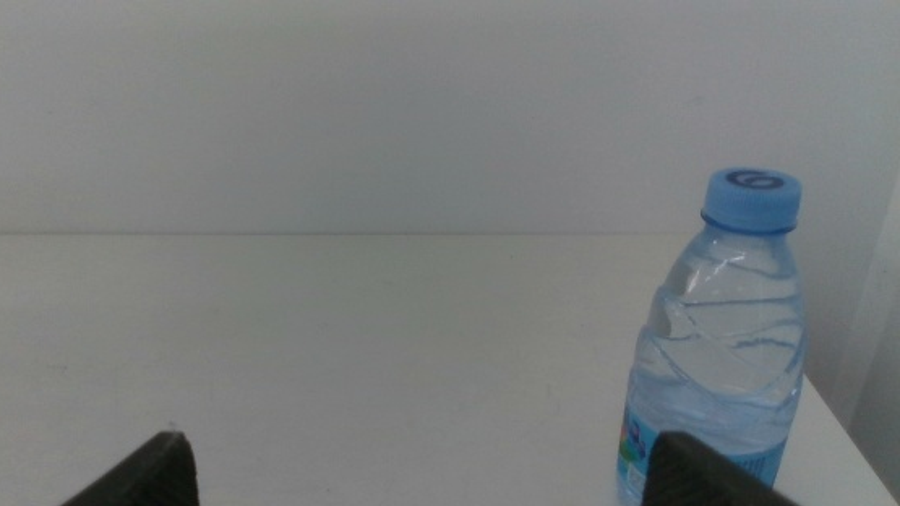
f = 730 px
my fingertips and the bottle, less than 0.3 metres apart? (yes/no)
Yes
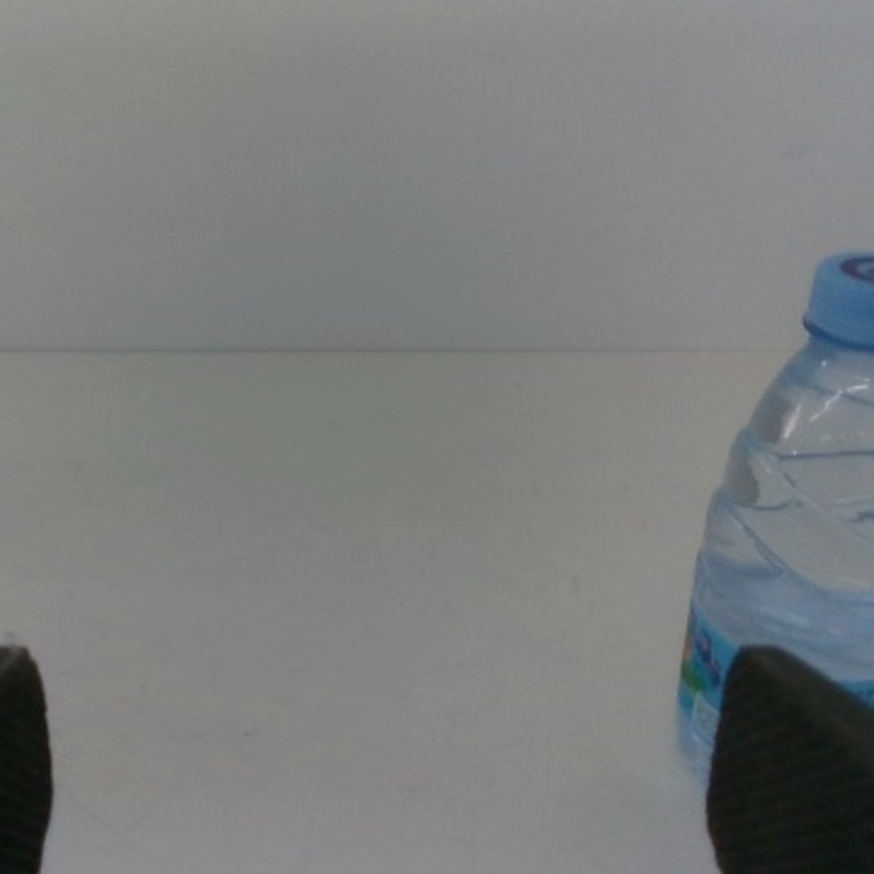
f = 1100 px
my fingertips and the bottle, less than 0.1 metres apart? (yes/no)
No
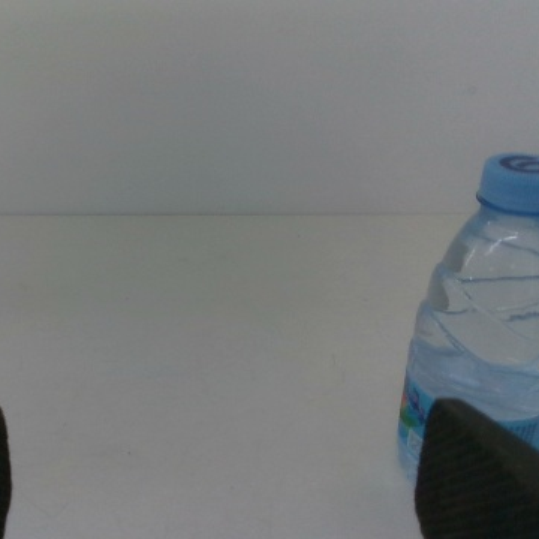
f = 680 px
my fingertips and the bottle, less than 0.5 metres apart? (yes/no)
Yes
